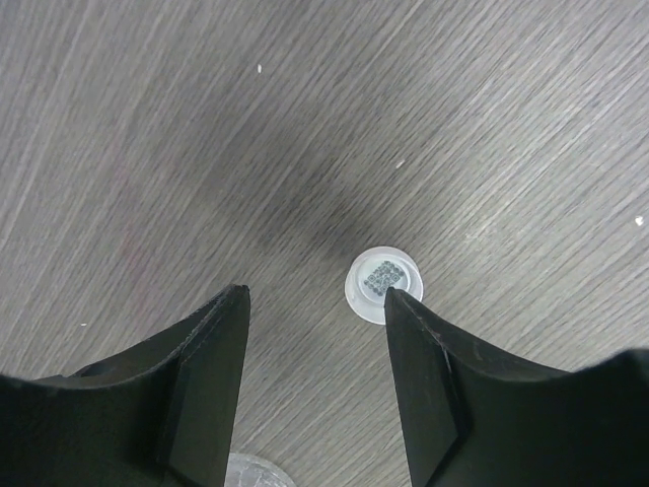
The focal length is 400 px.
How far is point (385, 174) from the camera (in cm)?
15.4
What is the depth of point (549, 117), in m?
0.139
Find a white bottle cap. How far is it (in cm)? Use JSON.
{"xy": [381, 268], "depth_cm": 16.3}
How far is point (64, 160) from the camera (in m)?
0.173
